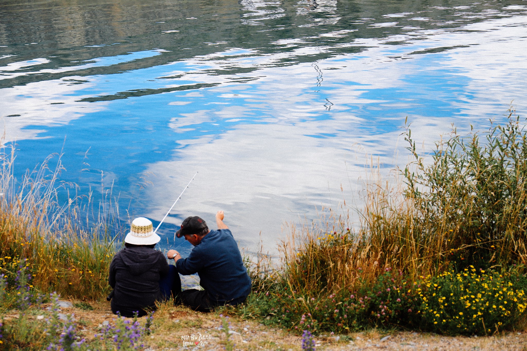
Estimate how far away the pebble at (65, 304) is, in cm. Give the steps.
Edge pixels: (56, 303), (73, 305)
Actual size ≈ 17.0 cm
Size in pixels = sqrt((73 - 56)^2 + (305 - 303)^2) = 17 px
Focal length ≈ 1010 px
Depth = focal length * actual size / size in pixels = 1010 * 17.0 / 17 = 1010.0 cm
